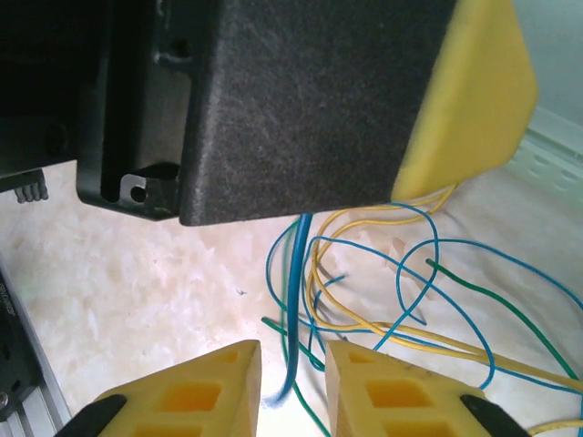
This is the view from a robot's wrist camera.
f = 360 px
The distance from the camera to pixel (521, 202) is 22.2 centimeters.
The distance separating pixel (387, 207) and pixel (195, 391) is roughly 20.2 centimeters.
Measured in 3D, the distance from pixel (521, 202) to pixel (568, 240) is 3.3 centimeters.
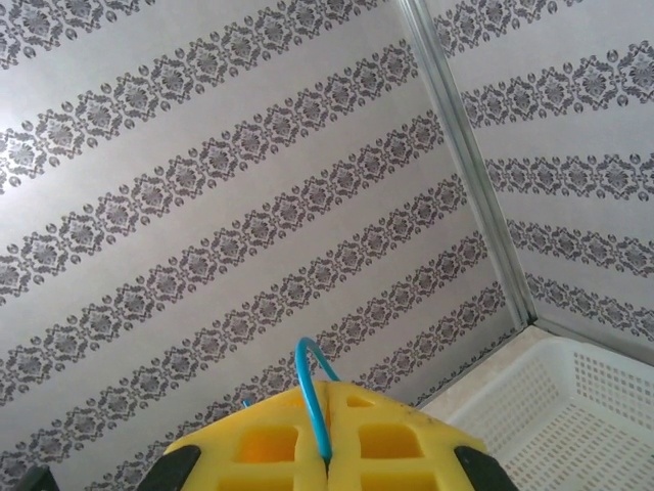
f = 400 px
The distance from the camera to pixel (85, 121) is 58.3 centimeters.
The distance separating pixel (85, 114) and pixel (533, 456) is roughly 84.9 centimeters.
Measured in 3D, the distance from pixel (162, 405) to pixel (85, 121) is 48.3 centimeters.
